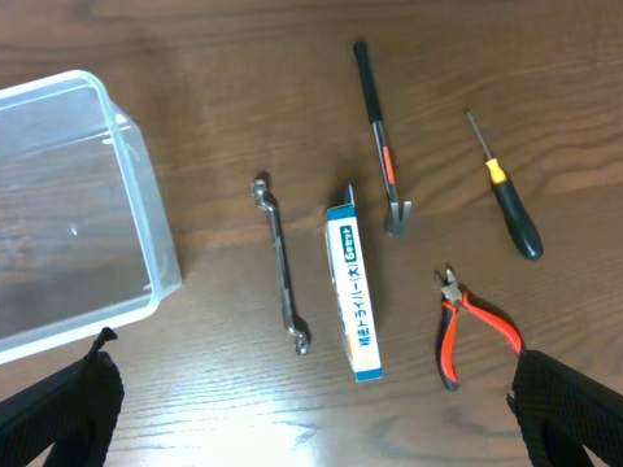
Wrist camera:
**Question:** Tell me which of the blue-and-white box and the screwdriver is more distant from the lens.
**Answer:** the screwdriver

**Question:** How much is the width of the blue-and-white box? Roughly is fine.
**Answer:** 1 in

**Question:** Tell me how far it is between the screwdriver located at [522, 231] and the blue-and-white box located at [347, 265]. Roughly is fine.
**Answer:** 7 in

